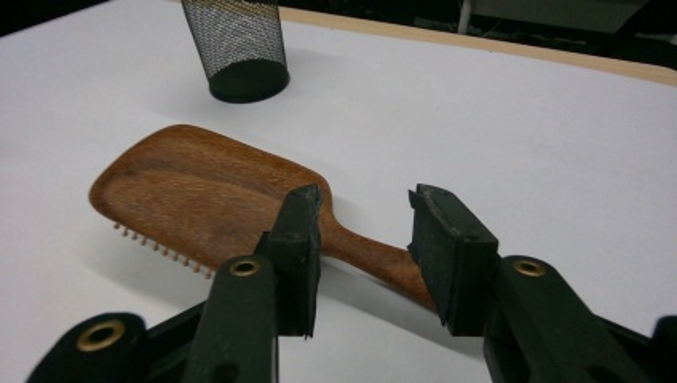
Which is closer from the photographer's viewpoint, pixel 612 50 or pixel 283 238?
pixel 283 238

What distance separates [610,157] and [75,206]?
395 millimetres

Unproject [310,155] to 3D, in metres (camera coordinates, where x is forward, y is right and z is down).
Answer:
(0.276, -0.021, -0.028)

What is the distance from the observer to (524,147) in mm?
271

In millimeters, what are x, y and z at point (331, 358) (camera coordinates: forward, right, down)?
(168, -3, 81)

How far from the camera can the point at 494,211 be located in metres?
0.228

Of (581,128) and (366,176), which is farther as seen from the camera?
(581,128)

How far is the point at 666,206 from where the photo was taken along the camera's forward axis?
0.738ft

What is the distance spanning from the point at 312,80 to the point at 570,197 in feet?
0.831

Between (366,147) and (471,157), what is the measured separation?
8.1 centimetres

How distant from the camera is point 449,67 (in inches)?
14.37

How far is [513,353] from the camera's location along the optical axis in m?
0.067

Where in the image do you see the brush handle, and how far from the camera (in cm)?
(371, 257), 17.3 cm

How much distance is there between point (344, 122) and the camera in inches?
12.00

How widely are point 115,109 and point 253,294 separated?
13.95 inches

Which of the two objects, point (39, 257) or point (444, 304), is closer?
point (444, 304)

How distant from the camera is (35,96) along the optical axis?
361 mm

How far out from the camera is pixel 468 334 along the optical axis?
0.079 metres
